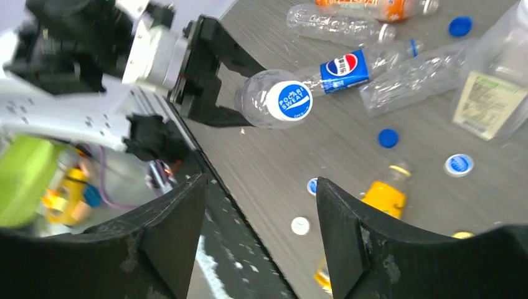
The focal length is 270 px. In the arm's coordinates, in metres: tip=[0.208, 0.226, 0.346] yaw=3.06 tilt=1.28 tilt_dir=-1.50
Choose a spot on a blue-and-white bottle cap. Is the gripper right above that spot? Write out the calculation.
Blue-and-white bottle cap: at (289, 100)
Spot straight below the gripper: (355, 227)
Error right in the picture ≈ 0.008 m (as if seen from straight overhead; perspective puts the point's pixel left of the landing spot)
Error up in the picture ≈ 0.066 m
Picture right, in the arm's axes = (cos(yaw), sin(yaw)) = (cos(3.06), sin(3.06)) = (-0.997, 0.082)
Picture up, in the arm's axes = (-sin(yaw), cos(yaw)) = (-0.082, -0.997)
Move = error right · picture right + error up · picture up = 0.008 · (-0.997, 0.082) + 0.066 · (-0.082, -0.997) = (-0.013, -0.065) m
New position = tip + move = (0.208, 0.226) + (-0.013, -0.065) = (0.195, 0.161) m
Length of the move = √((-0.013)² + (-0.065)²) = 0.066 m
Lined up (within 0.02 m)? 0.066 ≥ 0.02, so no
